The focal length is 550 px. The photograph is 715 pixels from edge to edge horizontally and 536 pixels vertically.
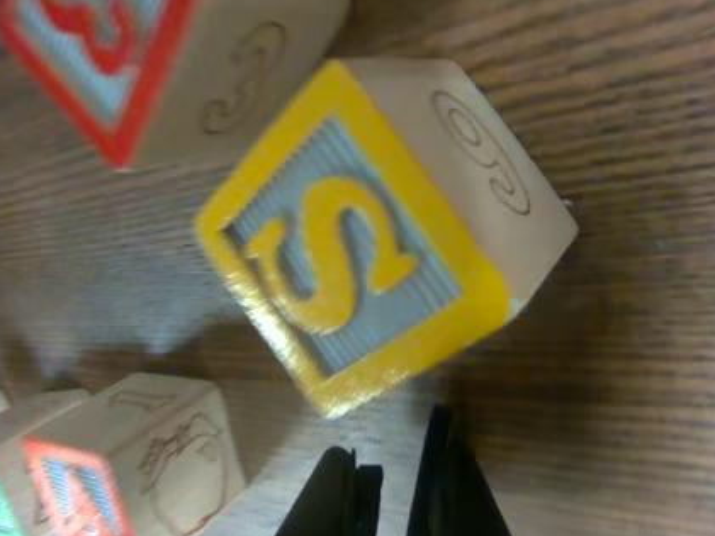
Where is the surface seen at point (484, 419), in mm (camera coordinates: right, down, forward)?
(22, 26, 94)

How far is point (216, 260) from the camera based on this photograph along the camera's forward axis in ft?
0.228

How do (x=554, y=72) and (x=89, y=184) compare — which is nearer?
(x=554, y=72)

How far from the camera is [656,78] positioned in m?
0.067

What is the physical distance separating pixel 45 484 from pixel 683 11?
0.141m

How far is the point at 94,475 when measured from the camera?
0.106 m

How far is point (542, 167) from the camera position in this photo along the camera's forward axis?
7.7cm

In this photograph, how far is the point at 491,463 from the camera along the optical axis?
0.096m

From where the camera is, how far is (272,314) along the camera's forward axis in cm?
6.8

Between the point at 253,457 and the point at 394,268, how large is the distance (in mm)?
88

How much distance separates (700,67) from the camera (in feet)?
0.212

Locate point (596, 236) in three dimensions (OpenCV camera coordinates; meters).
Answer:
(0.033, -0.004, 0.076)

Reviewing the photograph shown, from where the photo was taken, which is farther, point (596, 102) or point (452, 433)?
point (452, 433)

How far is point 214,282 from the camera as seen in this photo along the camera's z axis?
11.8 centimetres

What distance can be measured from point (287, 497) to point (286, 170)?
9.2 cm

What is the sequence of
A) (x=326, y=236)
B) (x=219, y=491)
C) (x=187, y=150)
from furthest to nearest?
(x=219, y=491)
(x=187, y=150)
(x=326, y=236)

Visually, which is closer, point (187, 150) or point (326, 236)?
point (326, 236)

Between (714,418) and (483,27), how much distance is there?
63 mm

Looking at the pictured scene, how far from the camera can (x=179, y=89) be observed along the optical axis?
0.227ft

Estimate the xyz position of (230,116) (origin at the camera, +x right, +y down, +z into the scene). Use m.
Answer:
(-0.019, -0.023, 0.082)

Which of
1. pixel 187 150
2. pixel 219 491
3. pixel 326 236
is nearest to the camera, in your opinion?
pixel 326 236

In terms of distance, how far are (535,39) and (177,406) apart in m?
0.099
